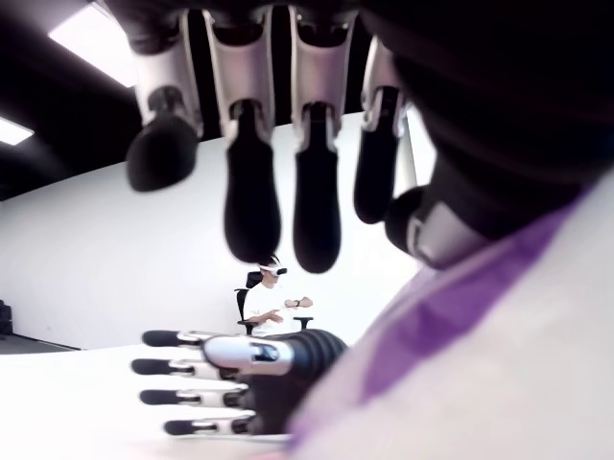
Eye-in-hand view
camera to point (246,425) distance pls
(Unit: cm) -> 22 centimeters or so.
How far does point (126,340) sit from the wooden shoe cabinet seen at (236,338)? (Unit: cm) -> I don't see the wooden shoe cabinet anywhere in the frame.
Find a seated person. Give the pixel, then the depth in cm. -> (271,305), 309 centimeters
